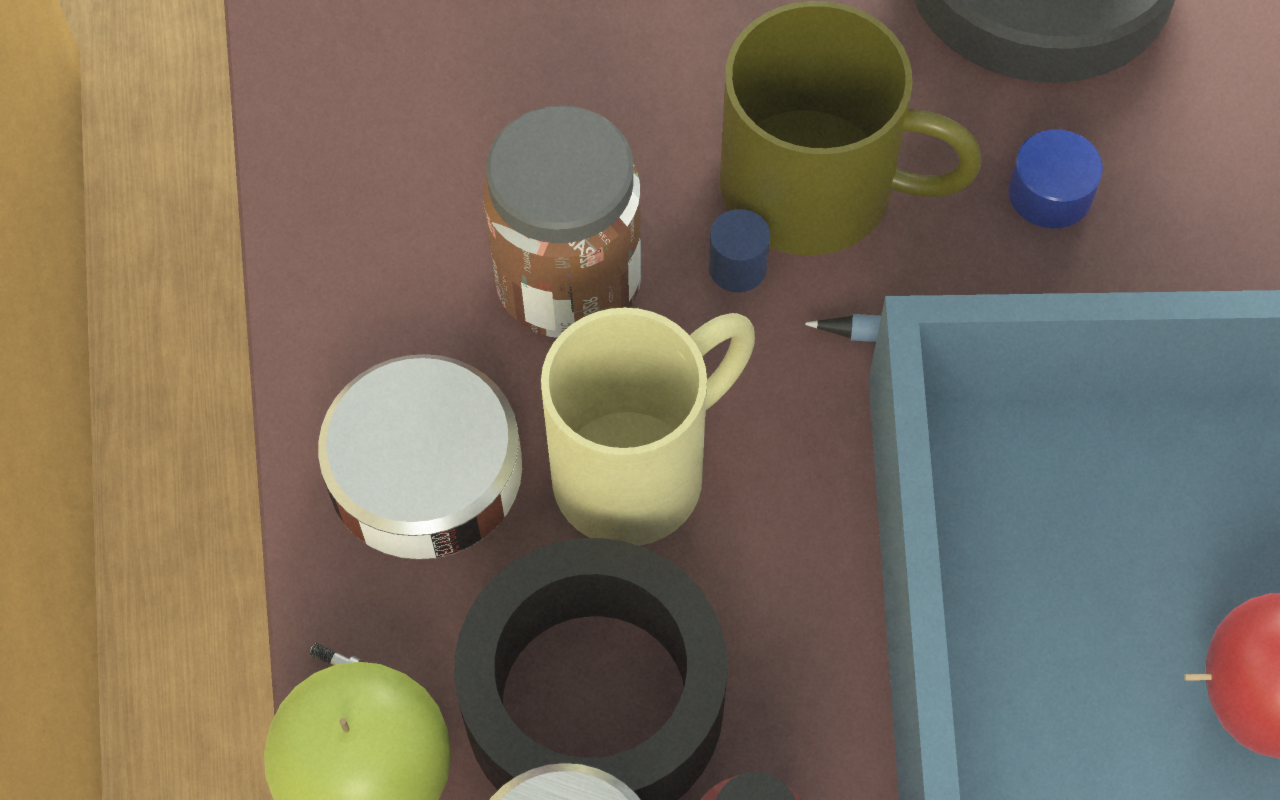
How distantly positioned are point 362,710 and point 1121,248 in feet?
1.355

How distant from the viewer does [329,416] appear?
855mm

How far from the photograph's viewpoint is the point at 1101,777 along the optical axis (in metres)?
0.813

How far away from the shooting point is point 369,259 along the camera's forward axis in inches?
36.59

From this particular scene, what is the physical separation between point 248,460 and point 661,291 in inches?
33.88

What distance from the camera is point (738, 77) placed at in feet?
2.959

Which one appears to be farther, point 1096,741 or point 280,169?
point 280,169

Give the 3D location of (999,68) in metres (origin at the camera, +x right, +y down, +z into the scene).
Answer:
(0.173, -0.159, 0.965)

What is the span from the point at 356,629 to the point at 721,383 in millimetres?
187

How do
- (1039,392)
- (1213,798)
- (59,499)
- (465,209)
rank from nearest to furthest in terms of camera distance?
(1213,798) → (1039,392) → (465,209) → (59,499)

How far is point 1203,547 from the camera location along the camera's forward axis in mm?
858

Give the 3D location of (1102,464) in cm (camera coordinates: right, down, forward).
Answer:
(20.2, 2.8, 87.6)

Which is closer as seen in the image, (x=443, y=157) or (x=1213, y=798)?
(x=1213, y=798)

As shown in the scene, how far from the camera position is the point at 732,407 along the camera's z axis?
893mm

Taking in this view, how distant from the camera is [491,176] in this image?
2.738 feet

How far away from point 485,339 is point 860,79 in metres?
0.210

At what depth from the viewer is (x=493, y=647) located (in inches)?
31.21
